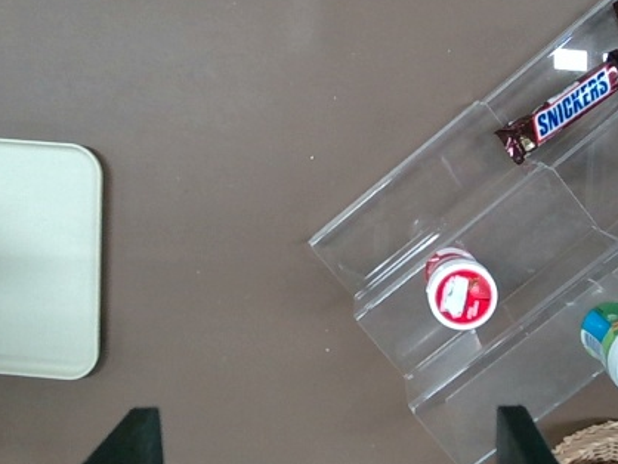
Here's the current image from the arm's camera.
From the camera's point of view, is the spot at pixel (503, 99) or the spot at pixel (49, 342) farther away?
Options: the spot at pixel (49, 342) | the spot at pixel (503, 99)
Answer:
the spot at pixel (49, 342)
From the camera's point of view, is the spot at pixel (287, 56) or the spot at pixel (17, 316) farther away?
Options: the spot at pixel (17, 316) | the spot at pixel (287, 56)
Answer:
the spot at pixel (17, 316)
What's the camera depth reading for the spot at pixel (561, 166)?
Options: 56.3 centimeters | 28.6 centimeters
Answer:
56.3 centimeters
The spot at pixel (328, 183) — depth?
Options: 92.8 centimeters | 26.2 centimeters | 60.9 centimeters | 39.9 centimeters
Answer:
60.9 centimeters
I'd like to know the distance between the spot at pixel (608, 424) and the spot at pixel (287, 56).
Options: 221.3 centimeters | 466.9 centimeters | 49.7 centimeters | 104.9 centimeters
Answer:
49.7 centimeters
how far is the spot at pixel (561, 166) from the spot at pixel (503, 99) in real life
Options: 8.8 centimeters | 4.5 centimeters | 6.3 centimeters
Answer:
8.8 centimeters
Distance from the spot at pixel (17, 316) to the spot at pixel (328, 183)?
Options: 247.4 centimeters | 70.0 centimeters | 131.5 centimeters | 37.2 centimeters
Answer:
37.2 centimeters
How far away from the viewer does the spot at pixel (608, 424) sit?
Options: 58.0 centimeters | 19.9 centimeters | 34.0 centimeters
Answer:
58.0 centimeters
